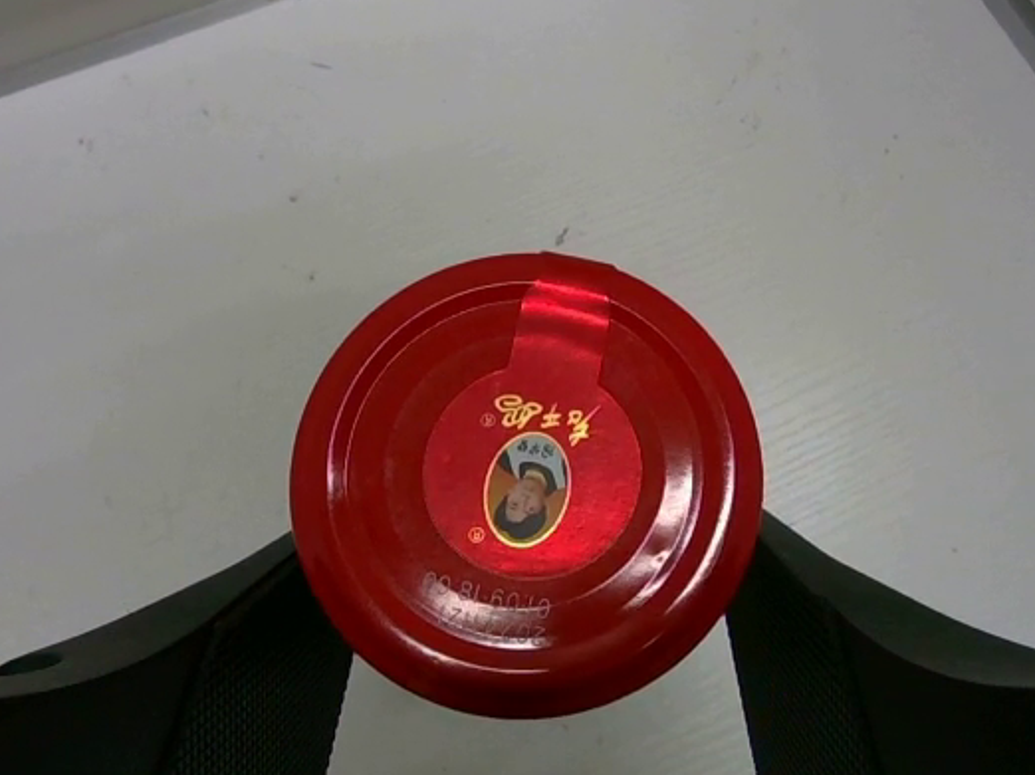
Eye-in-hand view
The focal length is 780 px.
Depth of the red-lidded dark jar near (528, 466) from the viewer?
approx. 10.7 cm
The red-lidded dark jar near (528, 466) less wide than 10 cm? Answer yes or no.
yes
